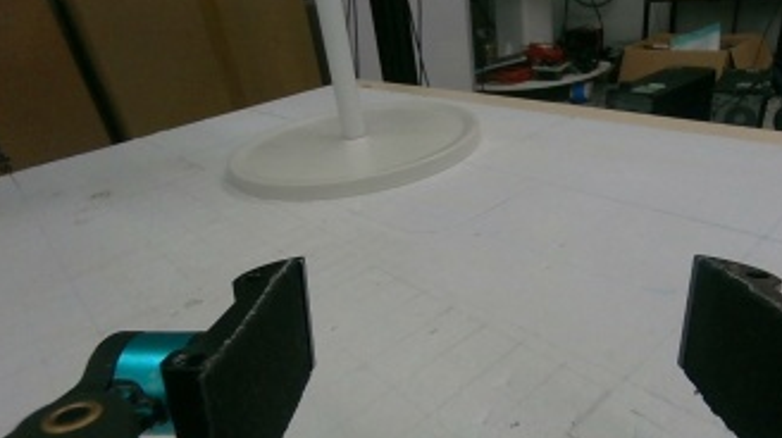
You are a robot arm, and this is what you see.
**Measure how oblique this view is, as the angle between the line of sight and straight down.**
66°.

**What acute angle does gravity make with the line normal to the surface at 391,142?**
1°.

